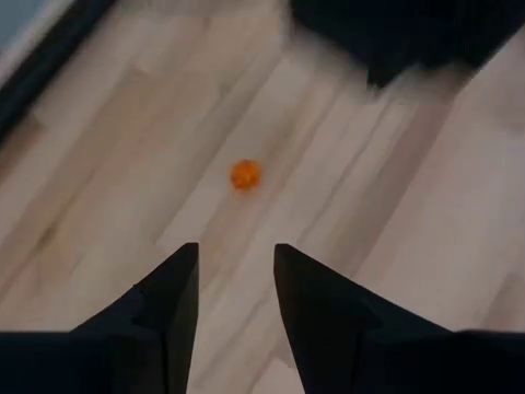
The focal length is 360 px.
remaining fingertip advance to the orange pumpkin near (246, 171) = 16 centimetres
the orange pumpkin near (246, 171) left or right of hand = right
